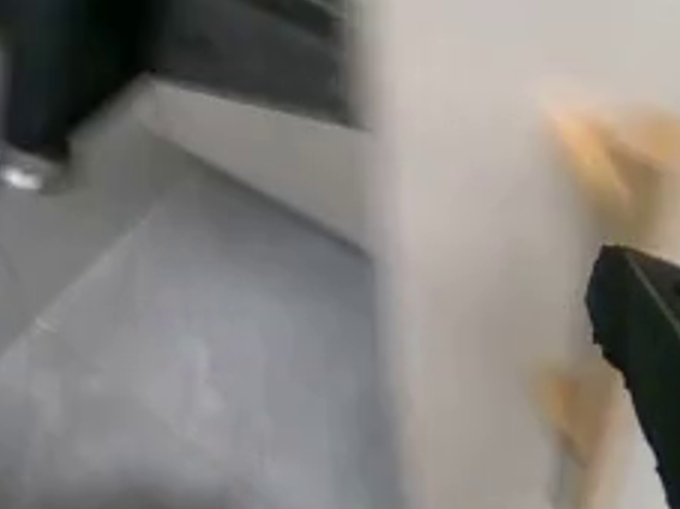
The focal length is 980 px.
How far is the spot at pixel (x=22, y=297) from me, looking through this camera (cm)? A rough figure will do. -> ~99 cm
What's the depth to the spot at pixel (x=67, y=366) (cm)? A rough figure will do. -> ~99 cm
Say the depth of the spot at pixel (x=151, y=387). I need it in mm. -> ~962 mm
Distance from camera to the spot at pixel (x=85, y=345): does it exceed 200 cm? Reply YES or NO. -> NO
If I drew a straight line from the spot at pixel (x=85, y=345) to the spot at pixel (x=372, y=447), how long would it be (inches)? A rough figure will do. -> ~13 in
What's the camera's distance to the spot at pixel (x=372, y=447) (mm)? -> ~893 mm
